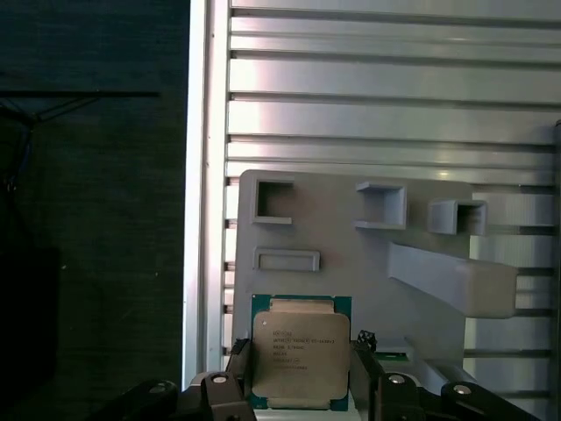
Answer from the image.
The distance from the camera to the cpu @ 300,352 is 15.3 cm.
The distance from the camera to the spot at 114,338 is 114.3 cm.
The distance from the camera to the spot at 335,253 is 32.0 cm.
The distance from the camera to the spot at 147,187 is 115.0 cm.
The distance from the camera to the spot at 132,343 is 114.4 cm.
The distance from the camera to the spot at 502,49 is 33.0 cm.
